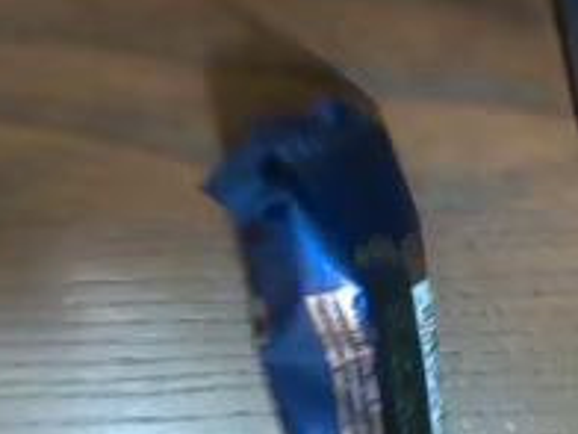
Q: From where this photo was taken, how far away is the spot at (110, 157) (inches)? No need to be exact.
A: 7 inches
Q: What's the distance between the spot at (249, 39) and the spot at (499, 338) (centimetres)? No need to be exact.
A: 7 centimetres
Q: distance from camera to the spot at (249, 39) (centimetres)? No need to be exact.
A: 16 centimetres
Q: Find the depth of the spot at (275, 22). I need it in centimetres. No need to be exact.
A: 16 centimetres
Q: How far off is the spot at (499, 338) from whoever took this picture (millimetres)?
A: 173 millimetres
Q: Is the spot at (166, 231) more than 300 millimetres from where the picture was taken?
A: No
